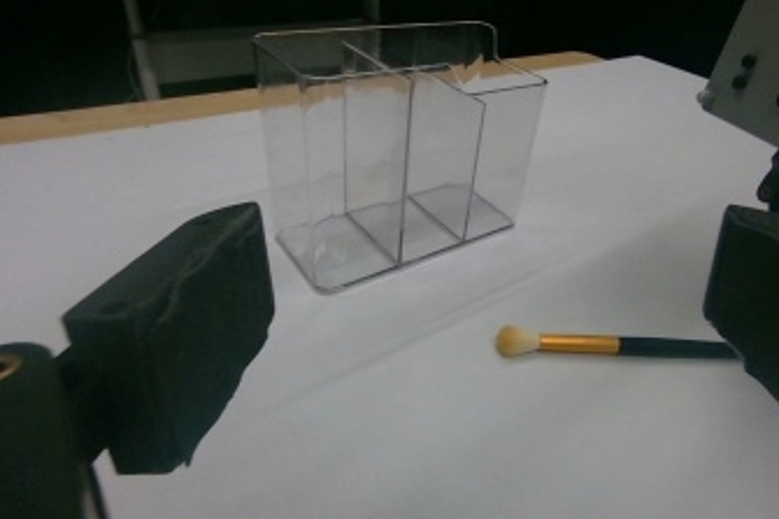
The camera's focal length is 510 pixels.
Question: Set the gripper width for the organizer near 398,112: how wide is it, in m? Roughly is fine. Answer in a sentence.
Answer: For the organizer near 398,112, the width is 0.13 m.

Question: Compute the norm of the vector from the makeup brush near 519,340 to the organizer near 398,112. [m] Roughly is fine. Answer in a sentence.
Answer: Measured in 3D, the distance from the makeup brush near 519,340 to the organizer near 398,112 is 0.11 m.

